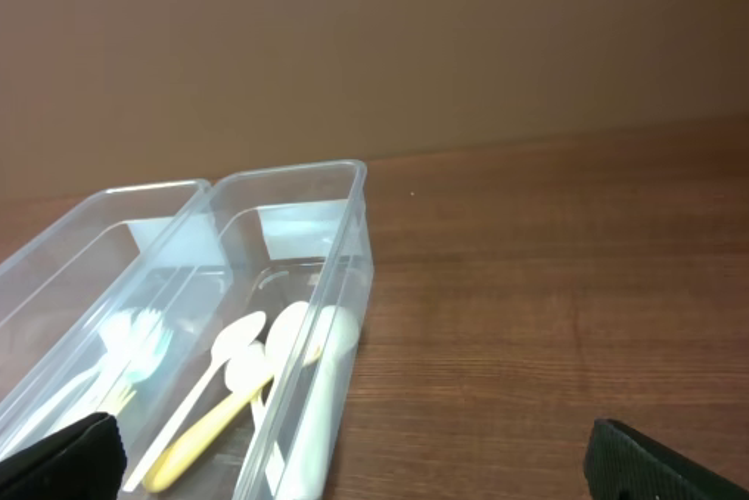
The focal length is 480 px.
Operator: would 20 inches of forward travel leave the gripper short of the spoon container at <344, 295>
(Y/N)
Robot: N.
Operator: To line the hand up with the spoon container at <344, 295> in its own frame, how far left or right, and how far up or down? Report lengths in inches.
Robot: Left: 0.3 inches / down: 3.1 inches.
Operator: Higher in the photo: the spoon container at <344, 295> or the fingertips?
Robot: The spoon container at <344, 295>.
